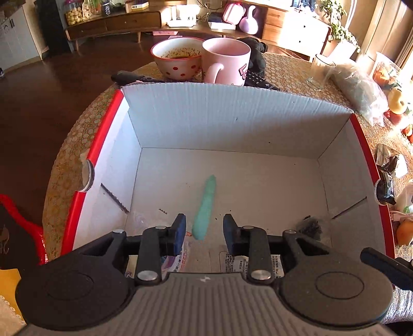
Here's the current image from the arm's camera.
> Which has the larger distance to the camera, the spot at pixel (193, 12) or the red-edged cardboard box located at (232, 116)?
the spot at pixel (193, 12)
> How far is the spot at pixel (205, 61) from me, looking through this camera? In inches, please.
10.8in from the camera.
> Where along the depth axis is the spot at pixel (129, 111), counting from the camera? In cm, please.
It's about 21.0cm away.
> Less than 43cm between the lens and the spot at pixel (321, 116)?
yes
